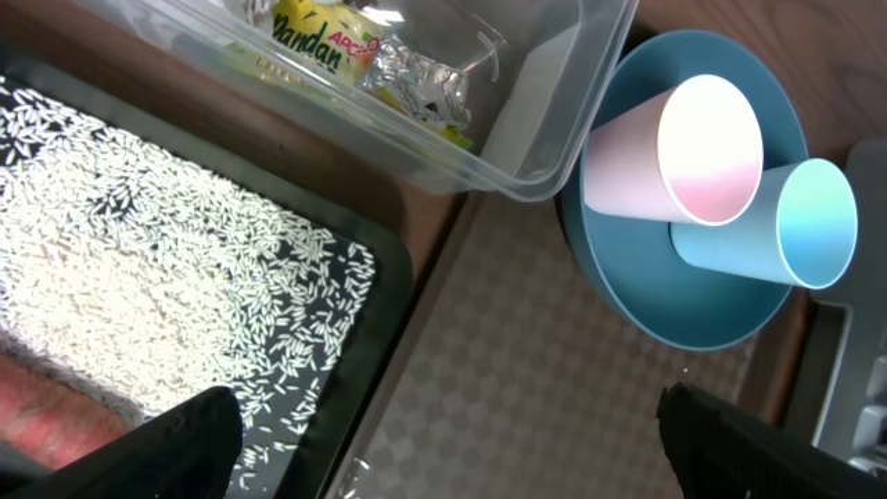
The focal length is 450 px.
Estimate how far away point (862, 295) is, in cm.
36.1
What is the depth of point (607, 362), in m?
0.314
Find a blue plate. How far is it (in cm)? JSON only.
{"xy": [700, 309], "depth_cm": 31.6}
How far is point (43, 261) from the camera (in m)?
0.200
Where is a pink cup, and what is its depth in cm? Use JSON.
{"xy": [657, 186], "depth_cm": 23.2}
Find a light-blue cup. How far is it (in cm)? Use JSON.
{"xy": [805, 241], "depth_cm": 28.8}
